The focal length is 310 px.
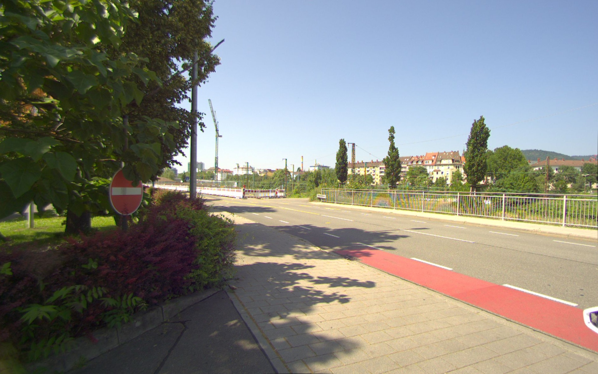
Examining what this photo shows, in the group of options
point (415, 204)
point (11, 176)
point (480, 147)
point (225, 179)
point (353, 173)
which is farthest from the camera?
point (353, 173)

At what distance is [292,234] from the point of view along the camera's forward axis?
886 cm

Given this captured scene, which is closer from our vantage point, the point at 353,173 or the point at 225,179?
the point at 225,179

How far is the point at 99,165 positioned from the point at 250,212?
38.0 ft

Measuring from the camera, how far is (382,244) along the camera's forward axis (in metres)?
8.17

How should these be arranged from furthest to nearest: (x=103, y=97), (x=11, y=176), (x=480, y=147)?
(x=480, y=147) → (x=103, y=97) → (x=11, y=176)

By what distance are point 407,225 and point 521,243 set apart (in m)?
4.14

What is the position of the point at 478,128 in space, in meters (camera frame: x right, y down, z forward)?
(10.34, -3.38, 17.88)

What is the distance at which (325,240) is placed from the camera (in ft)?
28.6

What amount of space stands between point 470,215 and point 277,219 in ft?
32.9

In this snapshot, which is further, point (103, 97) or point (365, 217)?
point (365, 217)

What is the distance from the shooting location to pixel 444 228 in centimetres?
1139

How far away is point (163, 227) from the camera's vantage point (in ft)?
11.5

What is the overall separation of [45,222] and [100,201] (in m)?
7.34

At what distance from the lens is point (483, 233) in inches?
407

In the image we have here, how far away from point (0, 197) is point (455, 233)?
11080mm

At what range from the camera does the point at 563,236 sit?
10390 mm

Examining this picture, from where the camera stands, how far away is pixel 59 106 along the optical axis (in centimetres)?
342

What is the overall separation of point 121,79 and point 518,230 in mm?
13620

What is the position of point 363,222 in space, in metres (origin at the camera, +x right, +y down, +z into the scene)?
(2.56, 1.33, 12.68)

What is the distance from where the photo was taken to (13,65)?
239 cm

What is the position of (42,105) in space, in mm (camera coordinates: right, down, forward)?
(-2710, -842, 3216)
